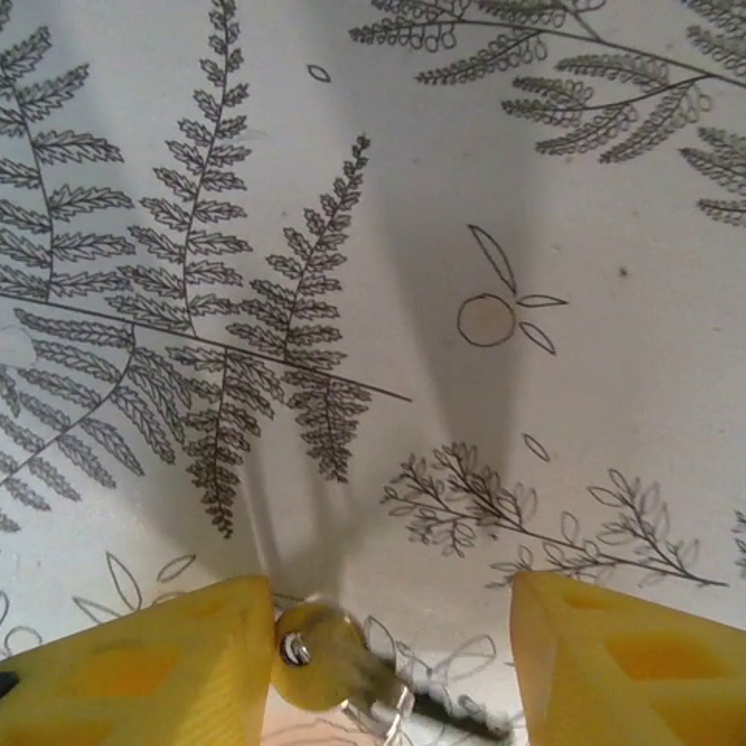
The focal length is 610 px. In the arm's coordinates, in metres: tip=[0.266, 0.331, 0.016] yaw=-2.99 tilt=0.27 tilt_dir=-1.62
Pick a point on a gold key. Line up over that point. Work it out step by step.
Gold key: at (320, 653)
Where the gripper would land: (392, 591)
Gap right in the picture ≈ -0.012 m
Gap up in the picture ≈ -0.010 m
Picture right, in the arm's axes = (cos(yaw), sin(yaw)) = (cos(-2.99), sin(-2.99)) = (-0.989, -0.151)
Picture up, in the arm's axes = (-sin(yaw), cos(yaw)) = (0.151, -0.989)
Move = gap right · picture right + gap up · picture up = -0.012 · (-0.989, -0.151) + (-0.010) · (0.151, -0.989) = (0.010, 0.012) m
Target = tip + move = (0.266, 0.331) + (0.010, 0.012) = (0.276, 0.343) m
Distance to move = √(0.010² + 0.012²) = 0.016 m
Lined up before the move (within 0.02 m)? 0.016 < 0.02, so yes
